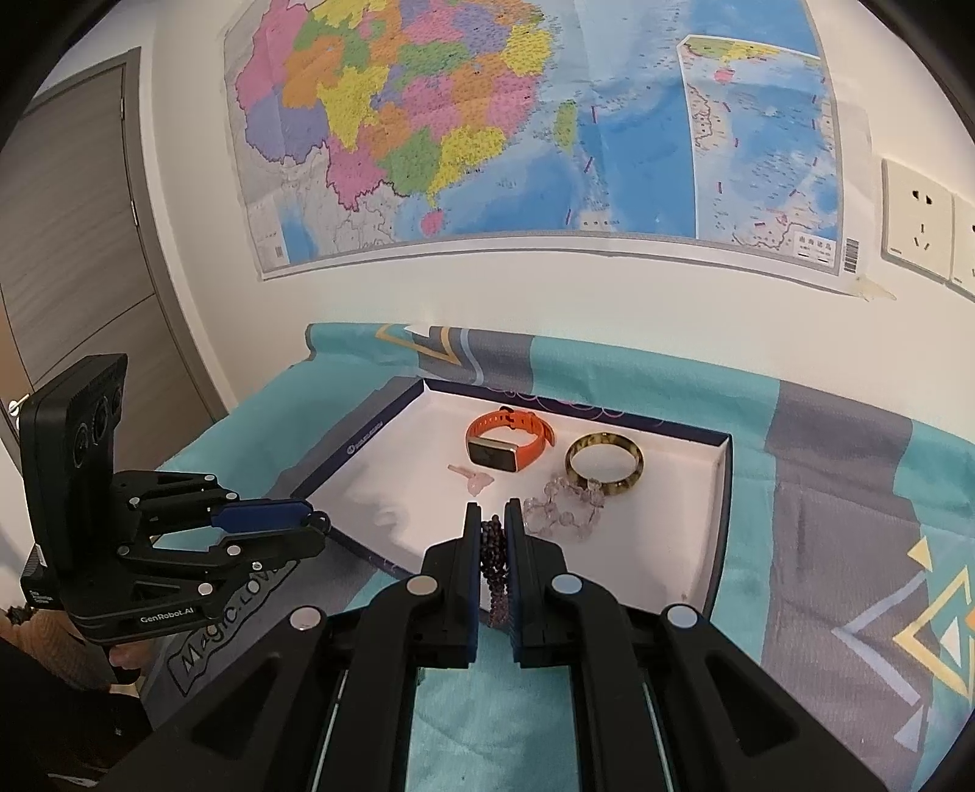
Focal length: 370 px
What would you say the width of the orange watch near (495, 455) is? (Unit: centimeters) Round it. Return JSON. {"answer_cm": 7}
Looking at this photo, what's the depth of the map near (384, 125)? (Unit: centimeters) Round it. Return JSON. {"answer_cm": 32}
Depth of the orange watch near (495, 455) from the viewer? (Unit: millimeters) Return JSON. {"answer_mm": 289}
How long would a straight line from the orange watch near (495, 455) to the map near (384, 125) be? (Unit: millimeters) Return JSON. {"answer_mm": 392}
